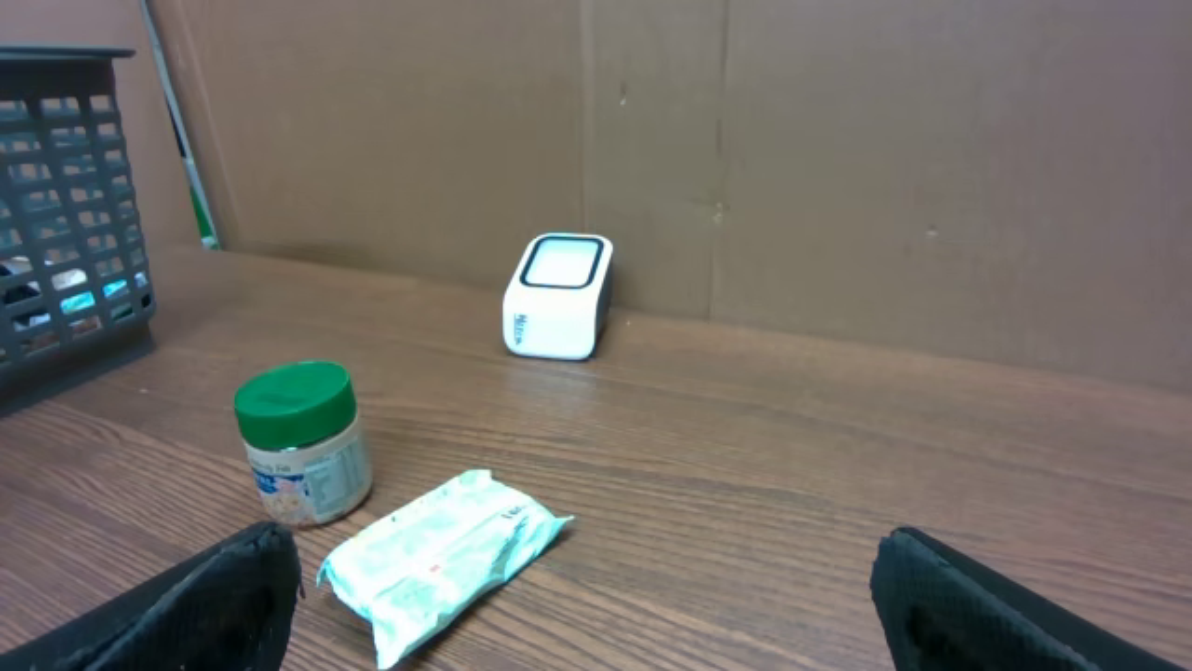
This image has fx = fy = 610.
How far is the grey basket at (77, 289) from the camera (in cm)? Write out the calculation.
True size ≈ 26.6 cm
Opposite edges: (77, 47), (77, 349)
Size in the image = 349 - 47 = 302 px
Depth = focal length × true size / size in the image = 610 × 26.6 / 302 = 53.7 cm
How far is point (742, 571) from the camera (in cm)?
33.7
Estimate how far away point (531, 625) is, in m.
0.308
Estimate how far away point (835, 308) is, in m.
0.596
